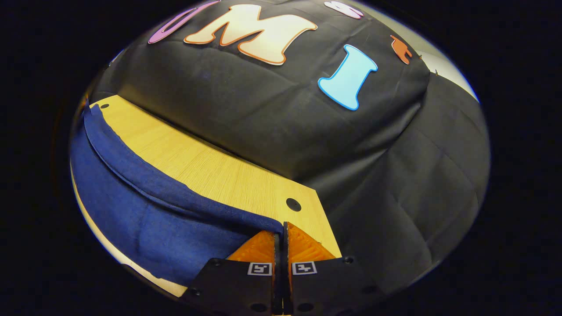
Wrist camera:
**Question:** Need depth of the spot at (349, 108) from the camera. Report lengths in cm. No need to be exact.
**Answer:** 37

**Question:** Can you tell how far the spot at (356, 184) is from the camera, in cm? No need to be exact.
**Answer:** 66

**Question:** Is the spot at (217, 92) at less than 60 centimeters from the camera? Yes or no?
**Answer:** Yes.

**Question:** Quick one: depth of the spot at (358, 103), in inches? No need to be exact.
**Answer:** 14

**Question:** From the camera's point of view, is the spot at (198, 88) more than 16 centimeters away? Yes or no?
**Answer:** Yes.

